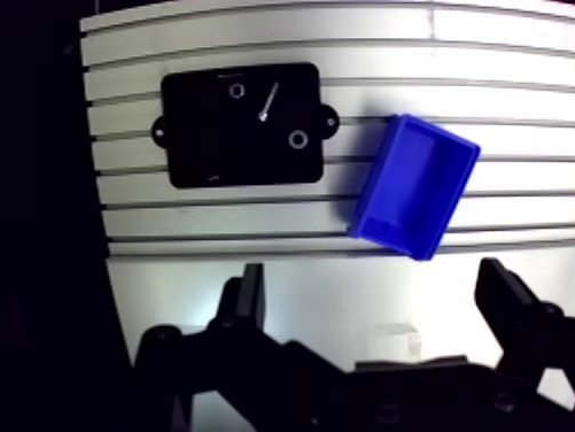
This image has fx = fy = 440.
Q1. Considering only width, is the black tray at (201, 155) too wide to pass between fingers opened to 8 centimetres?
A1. yes

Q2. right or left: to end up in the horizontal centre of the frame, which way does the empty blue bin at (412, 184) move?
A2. left

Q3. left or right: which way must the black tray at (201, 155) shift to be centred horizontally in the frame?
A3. right

